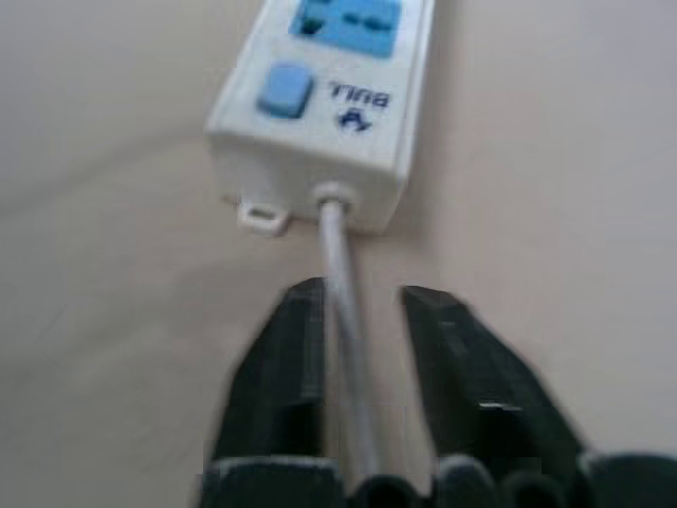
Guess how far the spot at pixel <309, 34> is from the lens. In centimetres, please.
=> The depth is 13.4 cm.
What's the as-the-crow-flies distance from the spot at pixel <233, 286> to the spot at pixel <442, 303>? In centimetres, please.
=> Close to 7.2 cm.
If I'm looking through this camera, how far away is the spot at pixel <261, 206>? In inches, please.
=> That's 5.4 in.
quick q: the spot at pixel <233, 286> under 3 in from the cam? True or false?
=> False
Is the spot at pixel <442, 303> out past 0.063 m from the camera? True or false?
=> True
